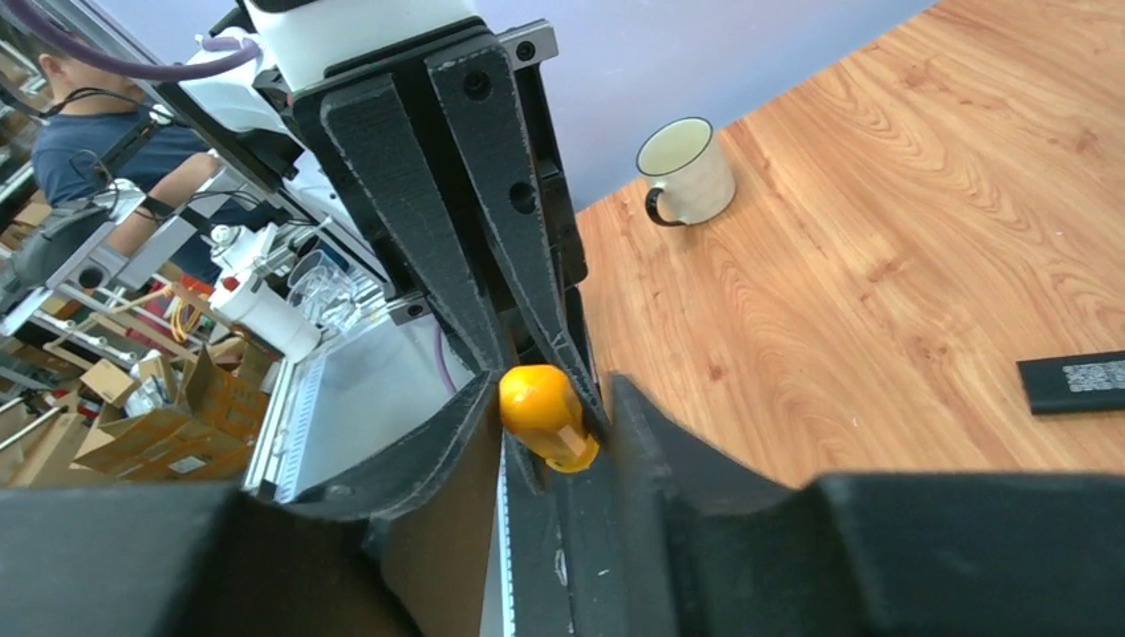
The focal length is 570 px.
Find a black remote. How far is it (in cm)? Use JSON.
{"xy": [1072, 384], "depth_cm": 35.8}
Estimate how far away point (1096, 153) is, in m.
0.451
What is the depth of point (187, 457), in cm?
232.2
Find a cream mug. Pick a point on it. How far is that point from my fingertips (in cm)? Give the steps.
Where the fingertips would meet: at (533, 384), depth ≈ 14.9 cm
Cream mug: at (681, 158), depth ≈ 62.1 cm
Forward = object depth - fingertip depth = 62.1 - 14.9 = 47.2 cm
Right of the fingertips ≈ 14.2 cm
Down from the fingertips ≈ -18.9 cm
Straight-line distance = √(forward² + right² + down²) = √(47.2² + 14.2² + (-18.9)²) = 52.8 cm
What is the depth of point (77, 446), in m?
2.691
